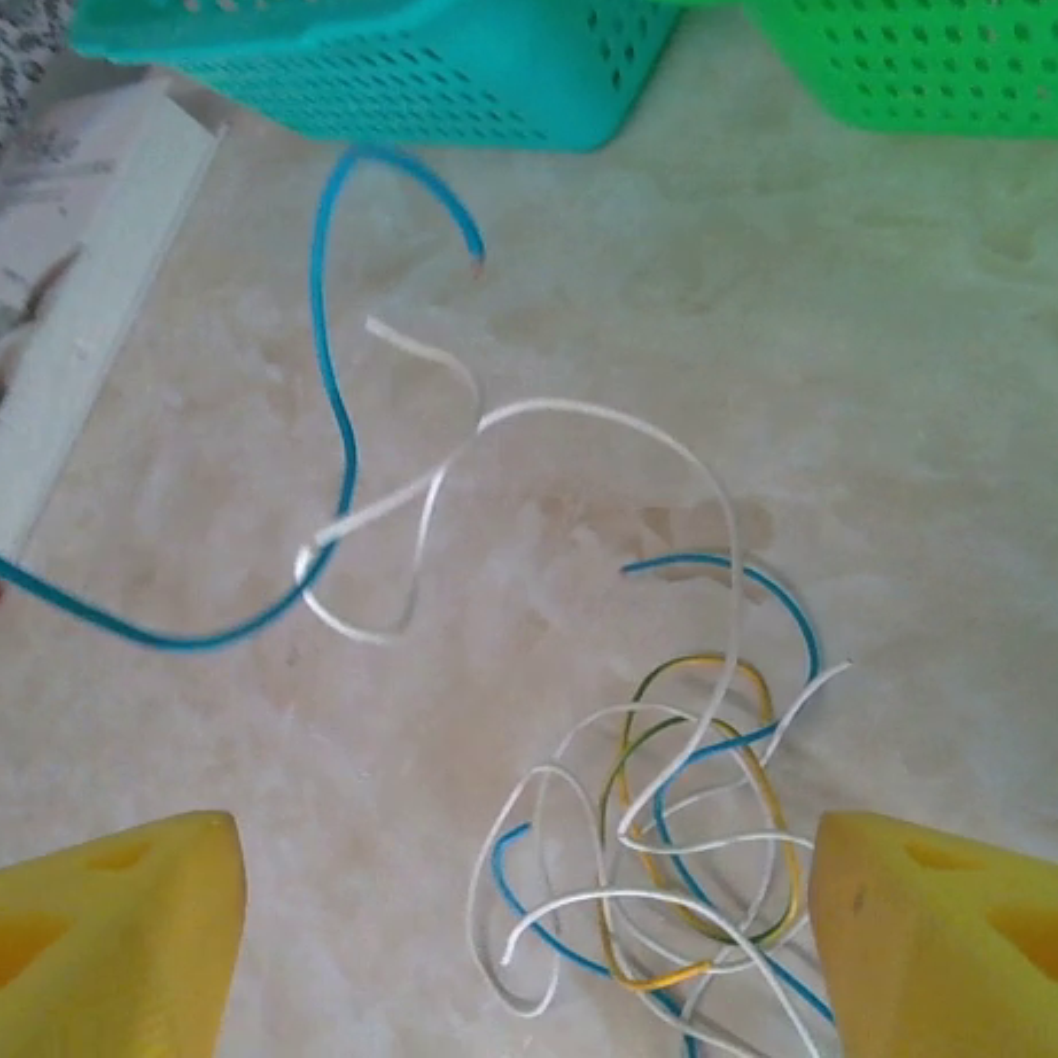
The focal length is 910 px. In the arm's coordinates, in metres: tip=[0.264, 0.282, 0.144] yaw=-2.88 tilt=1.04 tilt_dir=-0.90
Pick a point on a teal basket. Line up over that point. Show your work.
Teal basket: pixel (290, 24)
Going straight down, the gripper lands at: (868, 910)
Error right in the image ≈ -0.096 m
Error up in the image ≈ 0.237 m
Image right, in the arm's axes = (cos(yaw), sin(yaw)) = (cos(-2.88), sin(-2.88)) = (-0.966, -0.259)
Image up, in the arm's axes = (-sin(yaw), cos(yaw)) = (0.259, -0.966)
Move = error right × image right + error up × image up = -0.096 × (-0.966, -0.259) + 0.237 × (0.259, -0.966) = (0.154, -0.204) m
New position = tip + move = (0.264, 0.282) + (0.154, -0.204) = (0.418, 0.078) m
Length of the move = √(0.154² + (-0.204)²) = 0.256 m
Lined up already (within 0.02 m)? 0.256 ≥ 0.02, so no
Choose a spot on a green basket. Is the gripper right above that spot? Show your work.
Green basket: pixel (1045, 47)
Going straight down, the gripper lands at: (868, 910)
Error right in the image ≈ 0.079 m
Error up in the image ≈ 0.162 m
Image right, in the arm's axes = (cos(yaw), sin(yaw)) = (cos(-2.88), sin(-2.88)) = (-0.966, -0.259)
Image up, in the arm's axes = (-sin(yaw), cos(yaw)) = (0.259, -0.966)
Move = error right × image right + error up × image up = 0.079 × (-0.966, -0.259) + 0.162 × (0.259, -0.966) = (-0.034, -0.177) m
New position = tip + move = (0.264, 0.282) + (-0.034, -0.177) = (0.230, 0.105) m
Length of the move = √((-0.034)² + (-0.177)²) = 0.180 m
Lined up (within 0.02 m)? 0.180 ≥ 0.02, so no
